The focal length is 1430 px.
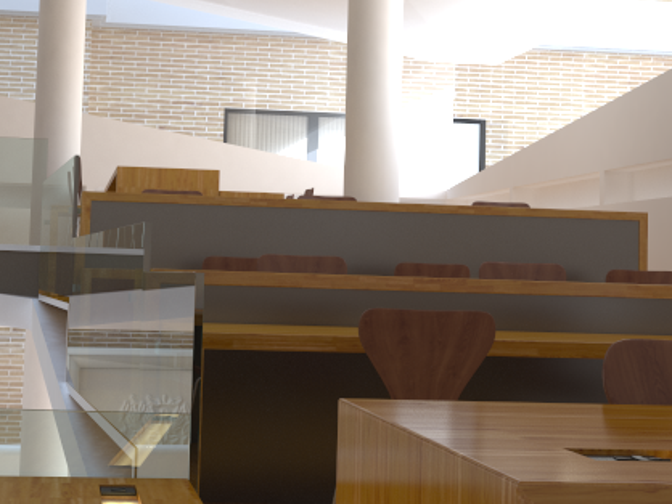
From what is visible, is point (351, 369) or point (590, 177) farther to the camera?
point (590, 177)

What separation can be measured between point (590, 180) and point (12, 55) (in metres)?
6.33

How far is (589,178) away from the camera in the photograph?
11807 mm

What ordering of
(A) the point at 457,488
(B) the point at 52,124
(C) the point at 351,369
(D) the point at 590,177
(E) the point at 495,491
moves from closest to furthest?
(E) the point at 495,491, (A) the point at 457,488, (C) the point at 351,369, (D) the point at 590,177, (B) the point at 52,124

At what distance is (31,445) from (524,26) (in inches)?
398

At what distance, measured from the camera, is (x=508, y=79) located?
13624 mm

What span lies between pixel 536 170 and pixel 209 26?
14.3 feet

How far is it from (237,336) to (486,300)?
1255 mm

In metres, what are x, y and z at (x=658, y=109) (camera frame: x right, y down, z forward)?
(2.21, -0.98, 9.94)

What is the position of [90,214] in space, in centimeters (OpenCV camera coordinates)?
(-132, -20, 763)

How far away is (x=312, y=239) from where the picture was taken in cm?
786

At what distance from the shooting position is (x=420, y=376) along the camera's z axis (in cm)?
402

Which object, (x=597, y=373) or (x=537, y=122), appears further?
(x=537, y=122)

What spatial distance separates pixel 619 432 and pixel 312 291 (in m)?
3.39

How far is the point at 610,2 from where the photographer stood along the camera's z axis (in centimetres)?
1117

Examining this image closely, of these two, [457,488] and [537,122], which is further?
[537,122]

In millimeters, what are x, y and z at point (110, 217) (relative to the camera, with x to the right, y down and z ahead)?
(-1221, -186, 7647)

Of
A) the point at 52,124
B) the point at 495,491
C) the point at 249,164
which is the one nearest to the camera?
the point at 495,491

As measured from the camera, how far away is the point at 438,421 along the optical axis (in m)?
1.67

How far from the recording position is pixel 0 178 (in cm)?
1002

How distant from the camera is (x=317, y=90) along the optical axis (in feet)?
50.0

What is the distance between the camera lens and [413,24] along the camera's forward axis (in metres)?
14.2

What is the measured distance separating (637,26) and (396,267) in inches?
168
